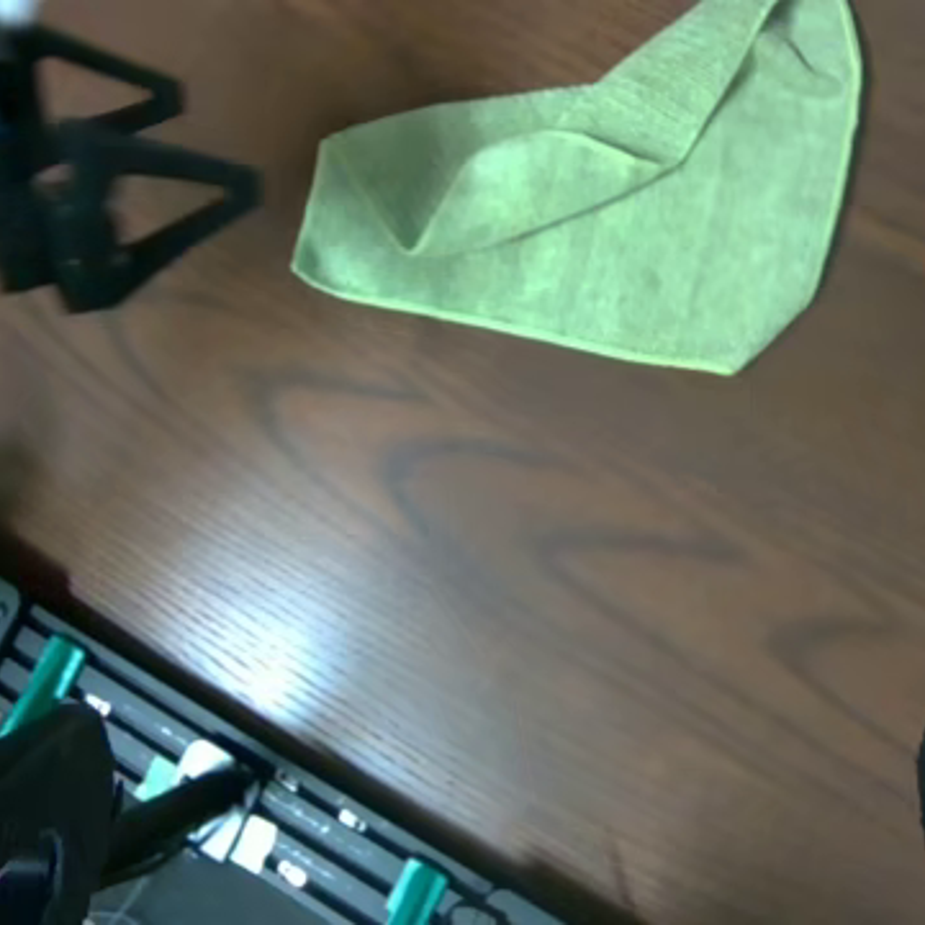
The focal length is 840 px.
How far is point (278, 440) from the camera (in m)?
0.49
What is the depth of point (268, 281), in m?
0.51
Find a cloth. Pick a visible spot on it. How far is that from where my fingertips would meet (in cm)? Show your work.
Where the fingertips would meet: at (501, 765), depth ≈ 9.5 cm
Cloth: at (599, 217), depth ≈ 48.3 cm
Forward = object depth − fingertip depth = 48.3 − 9.5 = 38.8 cm
Right of the fingertips ≈ 5.6 cm
Down from the fingertips ≈ -17.5 cm
Total distance = √(forward² + right² + down²) = √(38.8² + 5.6² + (-17.5)²) = 42.9 cm
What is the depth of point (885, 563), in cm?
43.7
